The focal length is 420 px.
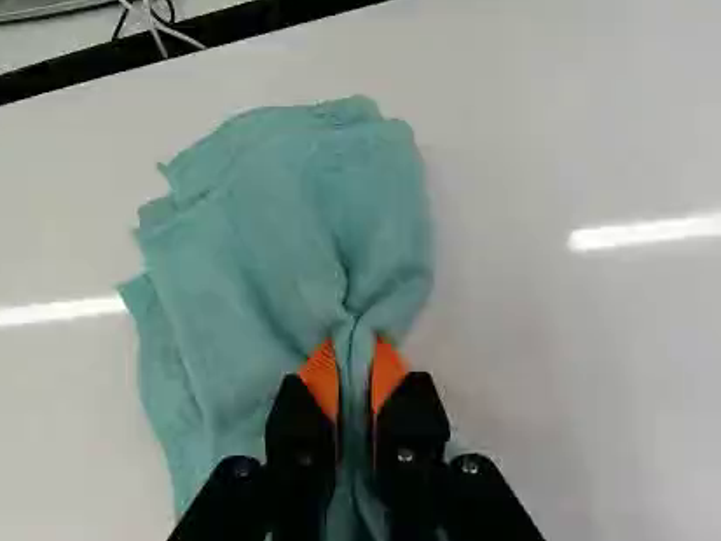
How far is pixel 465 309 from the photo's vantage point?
0.211m

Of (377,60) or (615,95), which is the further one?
(377,60)

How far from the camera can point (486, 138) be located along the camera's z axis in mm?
242

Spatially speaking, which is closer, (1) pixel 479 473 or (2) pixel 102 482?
(1) pixel 479 473

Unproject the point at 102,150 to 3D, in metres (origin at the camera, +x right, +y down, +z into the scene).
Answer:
(-0.182, -0.084, 0.293)

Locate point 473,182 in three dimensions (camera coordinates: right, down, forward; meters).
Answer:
(0.063, -0.048, 0.234)

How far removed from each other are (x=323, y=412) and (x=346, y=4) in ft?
0.964

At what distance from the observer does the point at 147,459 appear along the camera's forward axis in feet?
0.697

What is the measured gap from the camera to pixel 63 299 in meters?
0.257

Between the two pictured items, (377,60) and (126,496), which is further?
(377,60)

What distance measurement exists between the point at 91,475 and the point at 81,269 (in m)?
0.125

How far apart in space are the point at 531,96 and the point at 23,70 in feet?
1.261

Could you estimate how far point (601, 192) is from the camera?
0.219 meters

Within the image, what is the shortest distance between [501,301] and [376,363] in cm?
8.2

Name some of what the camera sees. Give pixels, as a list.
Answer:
- rumpled green cloth towel (285,222)

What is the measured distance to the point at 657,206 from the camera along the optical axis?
212mm

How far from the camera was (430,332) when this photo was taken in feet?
0.688

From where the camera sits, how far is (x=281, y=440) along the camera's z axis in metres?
0.123
